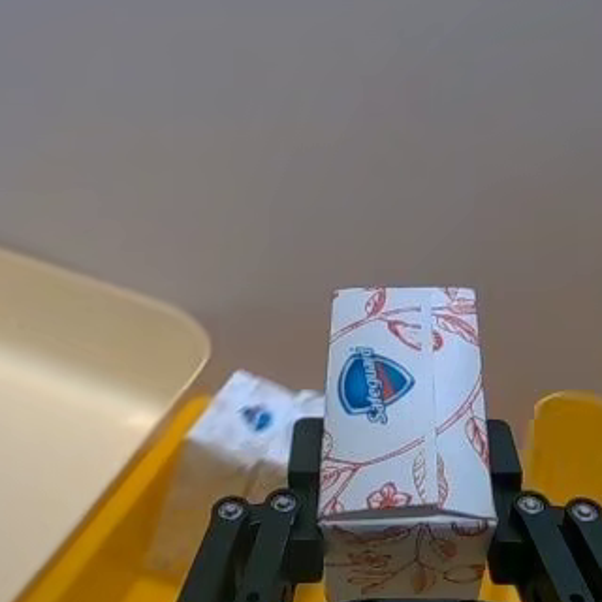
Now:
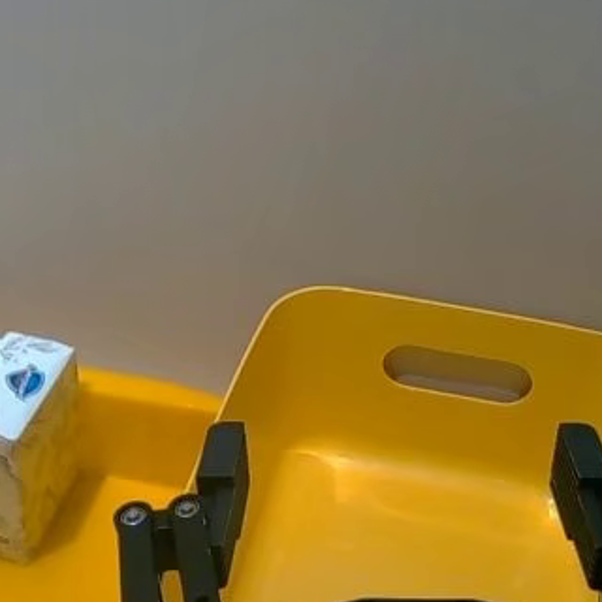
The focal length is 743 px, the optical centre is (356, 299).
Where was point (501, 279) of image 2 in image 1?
out of view
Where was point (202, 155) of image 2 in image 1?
[499, 260]
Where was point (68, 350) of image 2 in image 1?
hidden
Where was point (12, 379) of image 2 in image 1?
hidden
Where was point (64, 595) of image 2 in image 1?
out of view
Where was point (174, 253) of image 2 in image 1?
hidden
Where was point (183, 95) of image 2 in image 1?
[501, 207]
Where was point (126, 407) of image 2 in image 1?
hidden
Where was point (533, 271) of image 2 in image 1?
out of view
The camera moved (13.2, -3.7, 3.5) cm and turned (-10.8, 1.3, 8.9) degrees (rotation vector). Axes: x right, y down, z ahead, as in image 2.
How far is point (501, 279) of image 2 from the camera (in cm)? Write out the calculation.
Match in image 1: out of view, so can't triangulate
Depth by eye ≈ 36.5 cm
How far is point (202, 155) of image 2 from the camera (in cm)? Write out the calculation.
Match in image 1: (499, 260)
Lens distortion: small
Without the rotation = (499, 260) rotated by (10.8, -1.3, -8.9) degrees = (467, 96)
Parallax in x = 467 - 202 = 265 px
Pixels from centre = 467 - 356 = 111 px
Depth = (focal length · move right - pixels from centre · move ahead) / parallax = (743 · 13.2 - 111 · 3.5) / 265 = (9807.6 - 388.5) / 265 = 9419.1 / 265 = 35.5 cm
